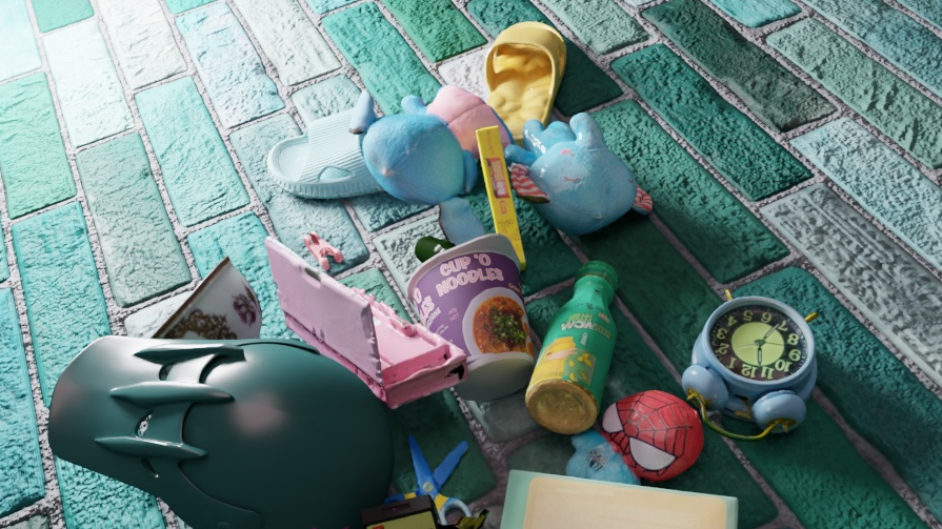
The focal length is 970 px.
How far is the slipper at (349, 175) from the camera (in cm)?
119.6
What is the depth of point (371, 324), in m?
0.881
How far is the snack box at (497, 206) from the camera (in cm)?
104.7
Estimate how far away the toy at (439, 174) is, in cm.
111.8
